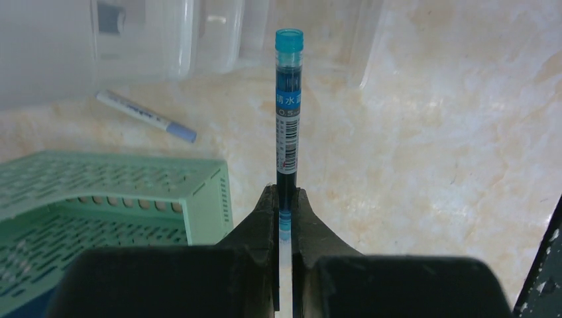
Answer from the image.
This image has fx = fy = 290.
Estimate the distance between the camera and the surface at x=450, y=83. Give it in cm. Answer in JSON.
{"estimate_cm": 24.8}
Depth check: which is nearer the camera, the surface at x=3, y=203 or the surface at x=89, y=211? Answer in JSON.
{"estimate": "surface at x=3, y=203"}
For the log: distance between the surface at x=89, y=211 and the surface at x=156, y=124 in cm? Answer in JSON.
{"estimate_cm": 16.1}
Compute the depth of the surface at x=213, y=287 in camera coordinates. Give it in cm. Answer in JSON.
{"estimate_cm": 3.1}
